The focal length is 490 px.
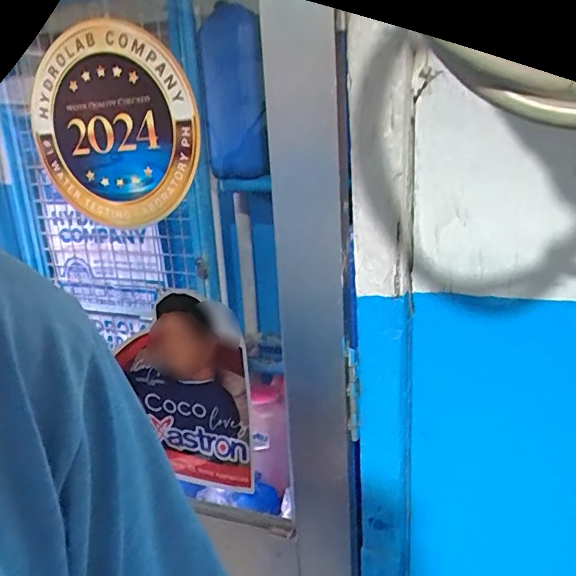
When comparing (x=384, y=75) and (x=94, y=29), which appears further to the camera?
(x=94, y=29)

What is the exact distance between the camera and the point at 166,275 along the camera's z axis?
1426 millimetres

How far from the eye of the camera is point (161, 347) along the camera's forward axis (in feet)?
1.406

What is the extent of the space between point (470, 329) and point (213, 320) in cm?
19.7

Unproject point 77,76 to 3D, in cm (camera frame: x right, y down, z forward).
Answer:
(-15.9, -15.9, 37.0)

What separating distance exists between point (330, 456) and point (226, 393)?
9.9 centimetres

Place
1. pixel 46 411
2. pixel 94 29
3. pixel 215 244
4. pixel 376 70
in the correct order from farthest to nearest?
1. pixel 215 244
2. pixel 94 29
3. pixel 376 70
4. pixel 46 411

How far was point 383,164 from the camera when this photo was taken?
0.306m

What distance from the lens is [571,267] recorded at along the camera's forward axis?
0.957 ft

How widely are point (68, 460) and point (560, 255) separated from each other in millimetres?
277

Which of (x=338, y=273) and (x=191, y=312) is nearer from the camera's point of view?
(x=338, y=273)

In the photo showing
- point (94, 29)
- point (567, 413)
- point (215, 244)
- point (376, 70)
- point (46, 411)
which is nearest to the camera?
point (46, 411)

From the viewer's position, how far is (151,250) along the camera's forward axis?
1439 mm

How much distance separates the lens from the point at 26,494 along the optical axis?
0.570 feet

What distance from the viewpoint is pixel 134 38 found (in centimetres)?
34.7

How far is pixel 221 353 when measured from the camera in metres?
0.404

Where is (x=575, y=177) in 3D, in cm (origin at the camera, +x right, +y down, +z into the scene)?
(16.1, -6.2, 27.6)

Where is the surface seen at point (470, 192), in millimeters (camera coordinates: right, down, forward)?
(112, -58, 302)

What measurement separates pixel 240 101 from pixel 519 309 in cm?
102.7

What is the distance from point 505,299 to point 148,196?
26.8 centimetres

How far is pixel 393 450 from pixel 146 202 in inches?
10.47

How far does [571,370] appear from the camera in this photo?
308 millimetres

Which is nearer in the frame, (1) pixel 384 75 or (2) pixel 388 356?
(1) pixel 384 75
